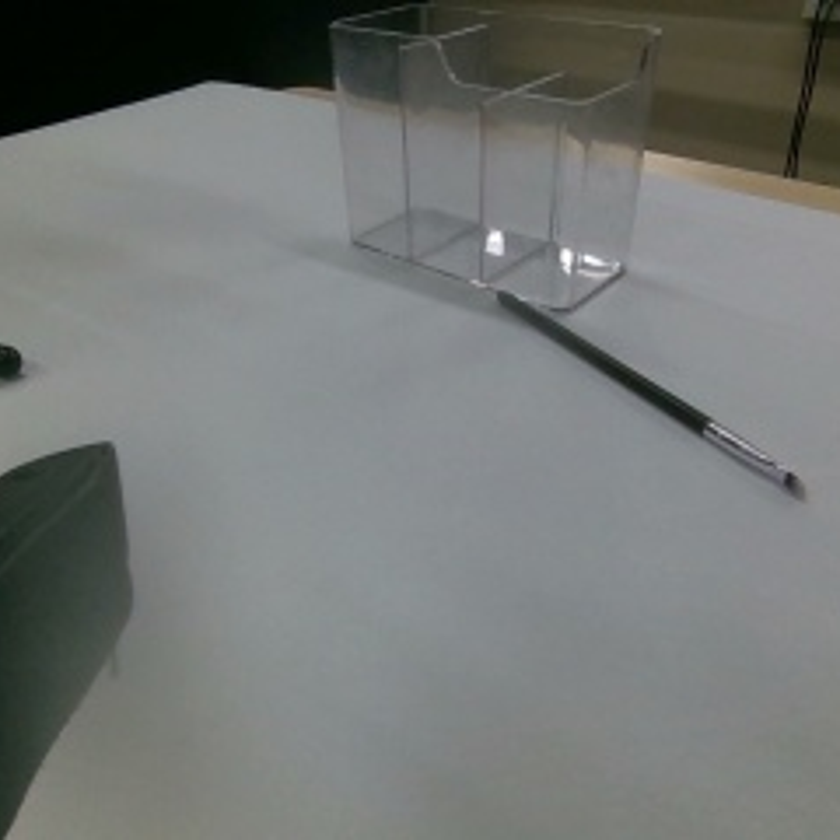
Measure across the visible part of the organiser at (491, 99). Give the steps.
Physical size ≈ 13.2 cm
Opposite edges: (341, 141), (637, 170)
Size in the image = √((637 - 341)² + (170 - 141)²) = 297 px
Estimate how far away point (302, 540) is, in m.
0.217
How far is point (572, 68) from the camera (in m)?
0.314
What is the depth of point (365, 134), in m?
0.335
